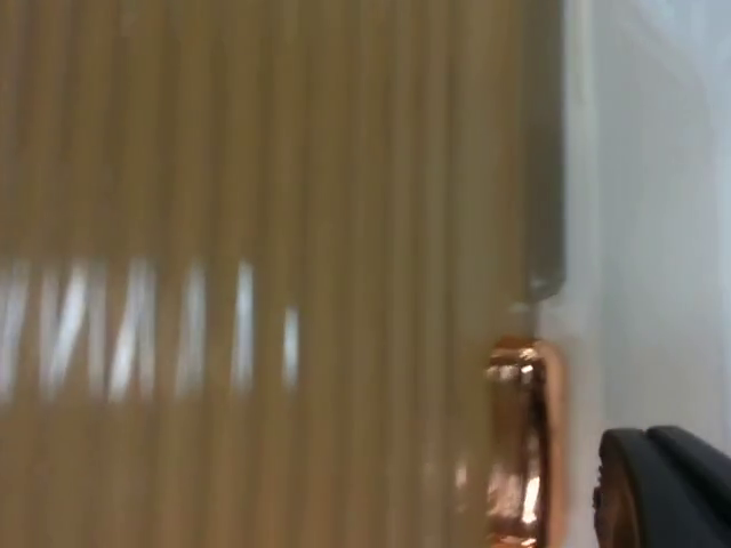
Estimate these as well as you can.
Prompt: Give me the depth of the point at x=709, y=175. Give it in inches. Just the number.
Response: 10.3

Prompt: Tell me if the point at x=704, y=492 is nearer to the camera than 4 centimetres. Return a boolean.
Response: false

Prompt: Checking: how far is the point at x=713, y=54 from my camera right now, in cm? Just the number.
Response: 26.7

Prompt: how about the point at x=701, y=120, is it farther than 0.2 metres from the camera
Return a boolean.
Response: true

